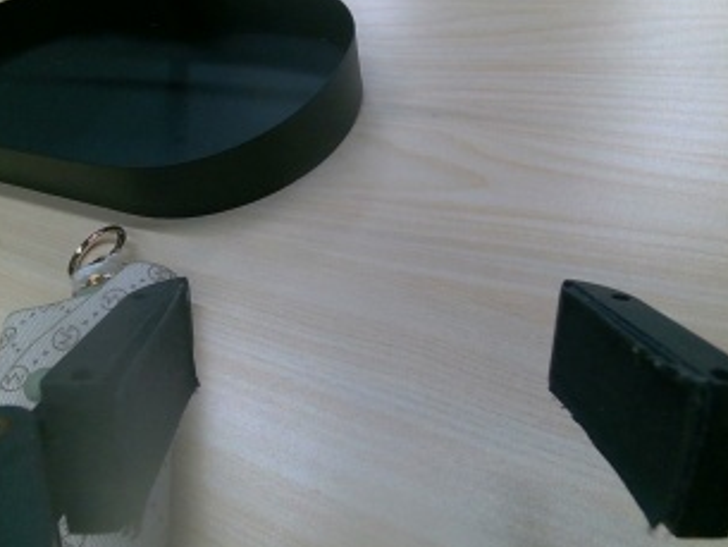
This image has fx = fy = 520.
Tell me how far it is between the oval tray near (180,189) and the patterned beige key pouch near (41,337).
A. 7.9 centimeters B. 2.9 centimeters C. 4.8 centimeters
A. 7.9 centimeters
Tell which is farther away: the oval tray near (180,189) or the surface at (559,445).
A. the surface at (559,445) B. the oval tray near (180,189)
B. the oval tray near (180,189)
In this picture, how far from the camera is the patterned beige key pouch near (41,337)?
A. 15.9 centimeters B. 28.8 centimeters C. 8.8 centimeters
A. 15.9 centimeters
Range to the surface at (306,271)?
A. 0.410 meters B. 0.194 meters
B. 0.194 meters
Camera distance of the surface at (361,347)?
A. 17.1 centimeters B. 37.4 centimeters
A. 17.1 centimeters
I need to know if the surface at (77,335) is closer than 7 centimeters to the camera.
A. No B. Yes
A. No
